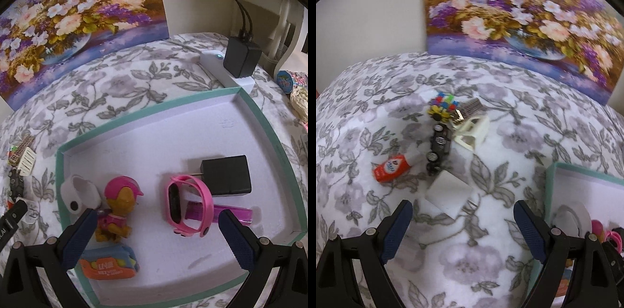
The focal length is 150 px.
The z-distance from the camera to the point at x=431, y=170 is 0.17m.
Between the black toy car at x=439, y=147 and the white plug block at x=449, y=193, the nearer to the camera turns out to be the white plug block.
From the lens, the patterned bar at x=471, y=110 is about 0.20m away.
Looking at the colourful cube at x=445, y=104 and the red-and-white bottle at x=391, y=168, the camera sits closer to the red-and-white bottle.
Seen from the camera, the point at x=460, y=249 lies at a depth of 0.14m.
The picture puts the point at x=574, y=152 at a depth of 0.21m.
